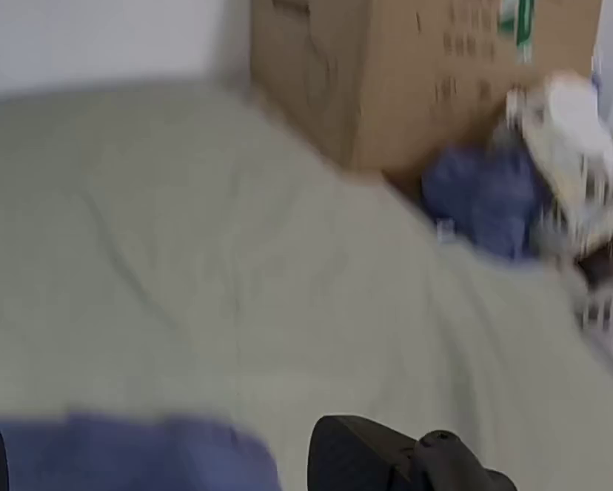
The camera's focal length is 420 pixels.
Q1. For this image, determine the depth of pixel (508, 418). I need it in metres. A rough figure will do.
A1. Pixel (508, 418) sits about 0.33 metres away.

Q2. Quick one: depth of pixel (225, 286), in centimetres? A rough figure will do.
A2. I'd say 40 centimetres.

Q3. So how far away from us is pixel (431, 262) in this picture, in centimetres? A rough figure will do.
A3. Roughly 49 centimetres.

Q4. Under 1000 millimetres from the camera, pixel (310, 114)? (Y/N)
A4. Y

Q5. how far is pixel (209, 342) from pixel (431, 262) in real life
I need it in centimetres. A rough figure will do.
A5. 28 centimetres

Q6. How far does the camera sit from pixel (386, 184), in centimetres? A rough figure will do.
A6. Looks like 64 centimetres.

